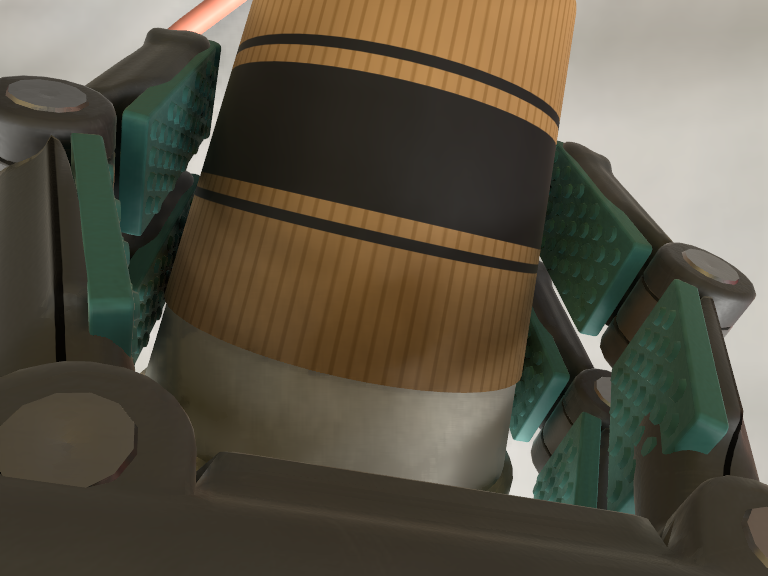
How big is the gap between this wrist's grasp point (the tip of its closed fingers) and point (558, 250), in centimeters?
4.1

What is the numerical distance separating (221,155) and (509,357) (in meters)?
0.059

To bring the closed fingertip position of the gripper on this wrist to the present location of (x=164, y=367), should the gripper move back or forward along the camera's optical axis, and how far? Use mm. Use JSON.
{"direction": "back", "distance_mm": 29}

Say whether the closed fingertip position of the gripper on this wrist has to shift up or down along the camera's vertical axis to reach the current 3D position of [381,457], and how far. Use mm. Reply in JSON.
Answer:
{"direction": "down", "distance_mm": 39}

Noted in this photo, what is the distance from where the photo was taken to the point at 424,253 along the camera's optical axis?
0.085 m

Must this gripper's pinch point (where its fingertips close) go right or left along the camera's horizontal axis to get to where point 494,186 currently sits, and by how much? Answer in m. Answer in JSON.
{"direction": "right", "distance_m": 0.021}

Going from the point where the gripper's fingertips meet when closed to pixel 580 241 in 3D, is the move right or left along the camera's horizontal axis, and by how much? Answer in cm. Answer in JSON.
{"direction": "right", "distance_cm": 4.2}

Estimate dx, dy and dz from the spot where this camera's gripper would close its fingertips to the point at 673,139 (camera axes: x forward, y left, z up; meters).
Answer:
(0.178, -0.155, 0.063)

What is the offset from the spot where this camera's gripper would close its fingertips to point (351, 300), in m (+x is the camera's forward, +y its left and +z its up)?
(-0.044, 0.001, -0.016)

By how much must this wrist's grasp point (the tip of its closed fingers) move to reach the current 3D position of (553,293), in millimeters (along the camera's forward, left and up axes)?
(10, -44, -15)

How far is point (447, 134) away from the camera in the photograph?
0.085 metres

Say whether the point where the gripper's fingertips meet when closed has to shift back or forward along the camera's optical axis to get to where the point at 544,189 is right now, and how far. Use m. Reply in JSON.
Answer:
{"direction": "back", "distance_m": 0.027}

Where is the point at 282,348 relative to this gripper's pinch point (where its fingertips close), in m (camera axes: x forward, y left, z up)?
(-0.043, 0.011, -0.023)

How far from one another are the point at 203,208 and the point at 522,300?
0.185ft

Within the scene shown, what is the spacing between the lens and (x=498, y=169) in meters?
0.089

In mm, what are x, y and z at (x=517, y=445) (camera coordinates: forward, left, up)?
(338, -77, -91)

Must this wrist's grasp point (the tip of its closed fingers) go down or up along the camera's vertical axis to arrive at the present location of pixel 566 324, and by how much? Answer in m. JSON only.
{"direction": "down", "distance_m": 0.022}

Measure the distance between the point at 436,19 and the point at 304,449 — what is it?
6.5 cm

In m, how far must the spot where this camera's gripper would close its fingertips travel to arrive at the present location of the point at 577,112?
0.229

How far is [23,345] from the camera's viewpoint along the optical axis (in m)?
0.049
